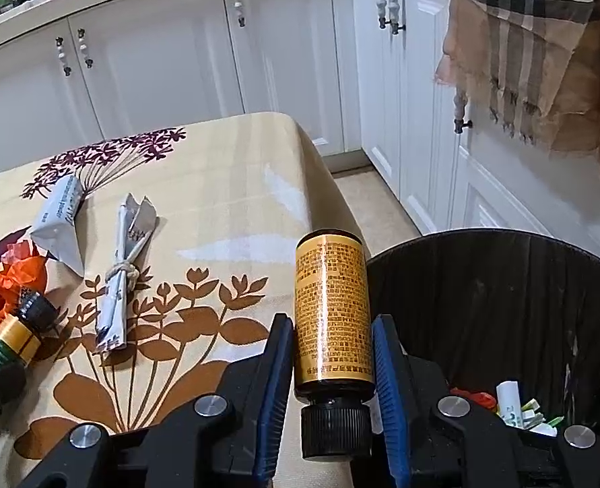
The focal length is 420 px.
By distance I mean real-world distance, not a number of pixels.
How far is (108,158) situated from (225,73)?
85.0 centimetres

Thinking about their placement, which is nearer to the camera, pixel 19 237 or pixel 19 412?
pixel 19 412

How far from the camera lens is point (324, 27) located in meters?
1.058

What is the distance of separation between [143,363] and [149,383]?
1.2cm

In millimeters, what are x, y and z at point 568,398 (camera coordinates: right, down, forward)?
(229, 139, 289)

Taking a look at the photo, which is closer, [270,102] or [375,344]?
[375,344]

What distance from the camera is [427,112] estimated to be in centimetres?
77.8

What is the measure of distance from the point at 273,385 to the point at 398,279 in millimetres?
251

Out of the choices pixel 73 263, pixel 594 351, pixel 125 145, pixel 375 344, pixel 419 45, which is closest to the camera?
pixel 375 344

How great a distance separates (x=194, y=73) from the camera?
1.075m

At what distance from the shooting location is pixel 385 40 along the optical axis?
0.874 m

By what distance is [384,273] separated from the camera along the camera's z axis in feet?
1.055

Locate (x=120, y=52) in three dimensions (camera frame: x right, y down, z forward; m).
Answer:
(-0.504, -0.514, 0.982)

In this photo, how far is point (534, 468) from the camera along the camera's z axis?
0.205ft

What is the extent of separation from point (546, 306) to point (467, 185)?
17.03 inches

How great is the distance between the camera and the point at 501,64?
15.93 inches

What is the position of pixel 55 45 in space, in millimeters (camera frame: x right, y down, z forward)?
(-695, -535, 914)

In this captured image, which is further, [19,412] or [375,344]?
[19,412]

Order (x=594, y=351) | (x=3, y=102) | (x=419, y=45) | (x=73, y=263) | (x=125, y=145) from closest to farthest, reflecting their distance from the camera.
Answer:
(x=73, y=263) → (x=594, y=351) → (x=125, y=145) → (x=419, y=45) → (x=3, y=102)

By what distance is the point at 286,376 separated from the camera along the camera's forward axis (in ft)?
0.330

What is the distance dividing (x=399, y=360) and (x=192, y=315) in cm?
12.8

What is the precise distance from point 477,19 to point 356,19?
2.323 feet

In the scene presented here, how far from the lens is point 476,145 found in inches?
24.89
